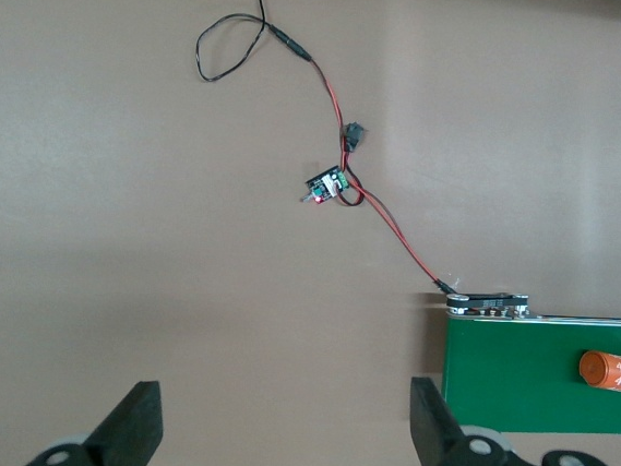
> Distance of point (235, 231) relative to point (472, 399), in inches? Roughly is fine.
About 15 inches, straight-line.
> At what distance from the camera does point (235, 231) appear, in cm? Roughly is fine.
It's about 58 centimeters away.
